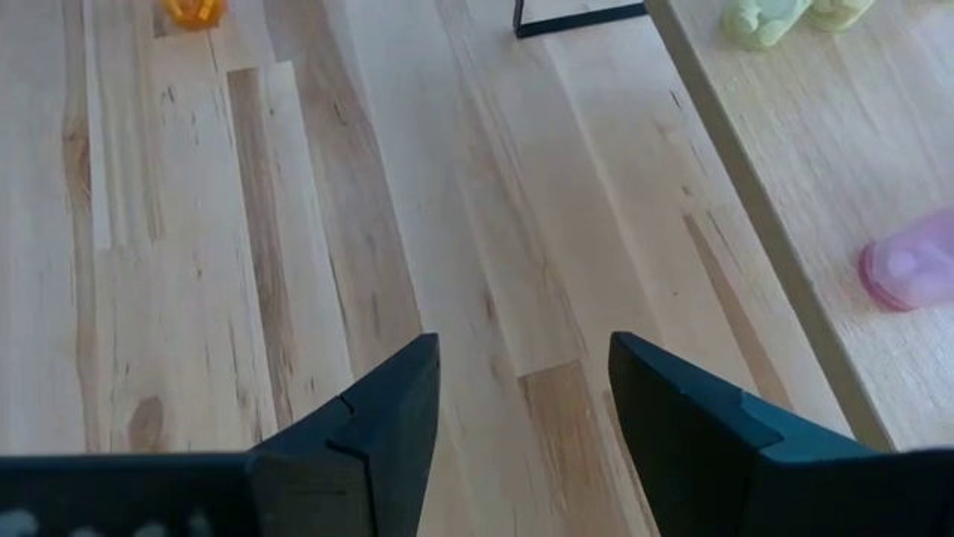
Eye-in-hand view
Suppose the pink bottle at (905, 263) stays put and the pale yellow bottle at (760, 21) gets nudged toward it. Seen from the camera, does the pale yellow bottle at (760, 21) slide right or left?
Right
Quick one: tapping the pink bottle at (905, 263) to move it farther from the pale yellow bottle at (760, 21). right or left side, as seen in the image?
Left
In image coordinates where y increases downward, which object has the smaller y value: the pale yellow bottle at (760, 21) or the pink bottle at (905, 263)?
The pale yellow bottle
If you slide a card upward over the picture from the bottom, which of the pink bottle at (905, 263) or the pale yellow bottle at (760, 21) disappears later?
The pale yellow bottle
